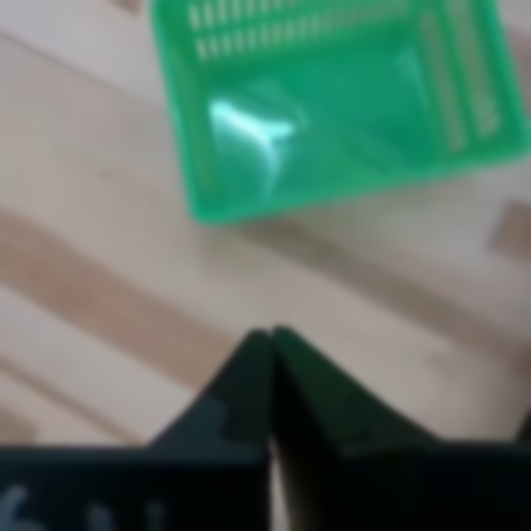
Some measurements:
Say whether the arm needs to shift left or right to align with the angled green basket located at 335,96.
From what I can see, right.
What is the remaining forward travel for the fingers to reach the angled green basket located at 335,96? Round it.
About 0.19 metres, forward only.
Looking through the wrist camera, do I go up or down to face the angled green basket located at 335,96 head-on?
I'd say up.
